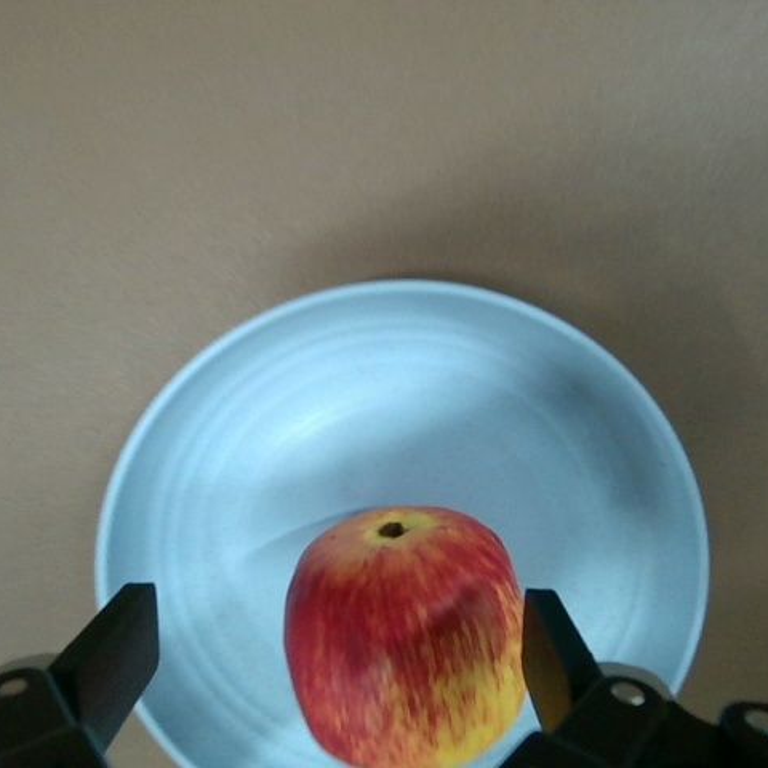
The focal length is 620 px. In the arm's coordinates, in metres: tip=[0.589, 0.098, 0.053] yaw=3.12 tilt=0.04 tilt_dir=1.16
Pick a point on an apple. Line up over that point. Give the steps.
Apple: at (407, 632)
Where the gripper would land: (342, 625)
Offset right in the picture ≈ 0.017 m
Offset up in the picture ≈ 0.003 m
Picture right, in the arm's axes = (cos(yaw), sin(yaw)) = (cos(3.12), sin(3.12)) = (-1.000, 0.022)
Picture up, in the arm's axes = (-sin(yaw), cos(yaw)) = (-0.022, -1.000)
Move = offset right × picture right + offset up × picture up = 0.017 × (-1.000, 0.022) + 0.003 × (-0.022, -1.000) = (-0.017, -0.003) m
New position = tip + move = (0.589, 0.098) + (-0.017, -0.003) = (0.572, 0.095) m
Length of the move = √((-0.017)² + (-0.003)²) = 0.017 m
Lined up to begin with (within 0.02 m)? 0.017 < 0.02, so yes
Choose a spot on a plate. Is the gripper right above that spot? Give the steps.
Plate: at (392, 402)
Where the gripper would land: (342, 625)
Offset right in the picture ≈ 0.015 m
Offset up in the picture ≈ 0.052 m
Picture right, in the arm's axes = (cos(yaw), sin(yaw)) = (cos(3.12), sin(3.12)) = (-1.000, 0.022)
Picture up, in the arm's axes = (-sin(yaw), cos(yaw)) = (-0.022, -1.000)
Move = offset right × picture right + offset up × picture up = 0.015 × (-1.000, 0.022) + 0.052 × (-0.022, -1.000) = (-0.016, -0.052) m
New position = tip + move = (0.589, 0.098) + (-0.016, -0.052) = (0.573, 0.046) m
Length of the move = √((-0.016)² + (-0.052)²) = 0.054 m
Lined up (within 0.02 m)? 0.054 ≥ 0.02, so no
